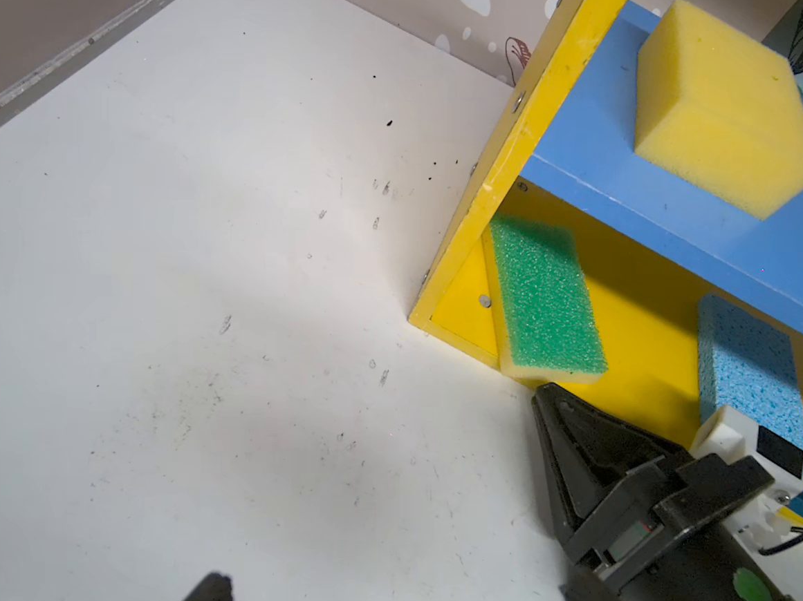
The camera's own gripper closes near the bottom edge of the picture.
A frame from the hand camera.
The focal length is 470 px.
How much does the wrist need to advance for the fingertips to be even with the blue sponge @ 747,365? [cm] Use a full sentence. Ignoring sideways offset, the blue sponge @ 747,365 is ahead of the fingertips along the approach axis by 23.6 centimeters.
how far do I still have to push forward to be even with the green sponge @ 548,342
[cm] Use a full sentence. In the gripper's forward direction, the gap from the tips to the green sponge @ 548,342 measures 19.9 centimeters.
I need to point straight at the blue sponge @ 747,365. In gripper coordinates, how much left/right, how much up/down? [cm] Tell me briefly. You'd move 26.2 centimeters right and 9.4 centimeters down.
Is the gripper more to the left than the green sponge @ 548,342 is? Yes
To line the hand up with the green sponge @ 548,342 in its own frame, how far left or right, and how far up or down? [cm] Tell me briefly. Go 9.7 centimeters right and 5.5 centimeters down.
